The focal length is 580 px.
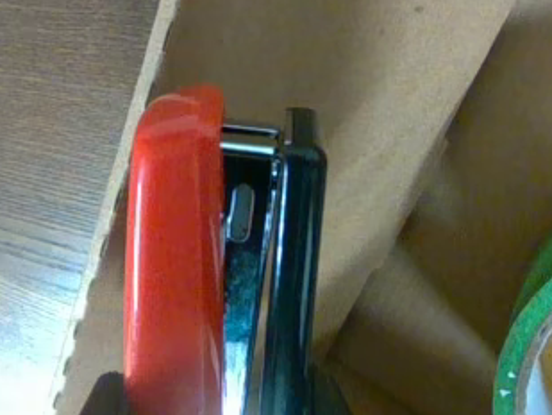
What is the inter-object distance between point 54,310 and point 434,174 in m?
0.19

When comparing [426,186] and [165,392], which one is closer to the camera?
[165,392]

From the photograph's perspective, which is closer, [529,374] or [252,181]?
[252,181]

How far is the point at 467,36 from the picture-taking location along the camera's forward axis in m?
0.14

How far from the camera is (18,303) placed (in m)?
0.28

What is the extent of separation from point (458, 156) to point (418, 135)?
0.087 feet

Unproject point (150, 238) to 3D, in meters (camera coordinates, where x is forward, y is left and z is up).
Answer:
(0.071, 0.016, -0.004)

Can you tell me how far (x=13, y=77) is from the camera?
247 mm

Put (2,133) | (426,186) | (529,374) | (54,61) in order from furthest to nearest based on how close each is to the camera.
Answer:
(2,133)
(54,61)
(426,186)
(529,374)

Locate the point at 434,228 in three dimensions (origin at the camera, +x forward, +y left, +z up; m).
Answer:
(0.182, -0.048, -0.006)

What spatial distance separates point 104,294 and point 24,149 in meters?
0.17

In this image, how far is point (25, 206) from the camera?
0.26m

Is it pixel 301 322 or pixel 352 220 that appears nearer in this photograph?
pixel 301 322

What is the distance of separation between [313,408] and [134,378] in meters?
0.02

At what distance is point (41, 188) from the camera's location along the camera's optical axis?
0.835ft

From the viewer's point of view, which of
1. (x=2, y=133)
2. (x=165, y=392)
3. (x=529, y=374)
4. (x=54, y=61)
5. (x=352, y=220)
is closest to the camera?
(x=165, y=392)

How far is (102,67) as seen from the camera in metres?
0.22

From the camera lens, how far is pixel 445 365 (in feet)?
0.62

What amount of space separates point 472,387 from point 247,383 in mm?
128

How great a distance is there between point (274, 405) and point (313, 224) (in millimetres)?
24

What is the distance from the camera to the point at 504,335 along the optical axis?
180 millimetres

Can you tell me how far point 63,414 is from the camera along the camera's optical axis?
12.4 centimetres

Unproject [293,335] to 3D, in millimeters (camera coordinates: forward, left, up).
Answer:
(76, -2, -16)
